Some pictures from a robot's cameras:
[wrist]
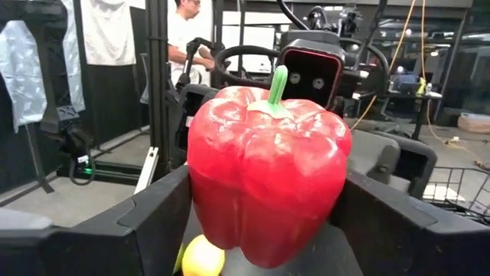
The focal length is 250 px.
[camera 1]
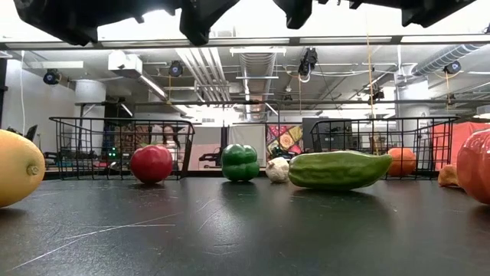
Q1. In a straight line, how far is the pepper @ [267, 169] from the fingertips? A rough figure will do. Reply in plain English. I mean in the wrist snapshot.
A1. Close to 3 centimeters.

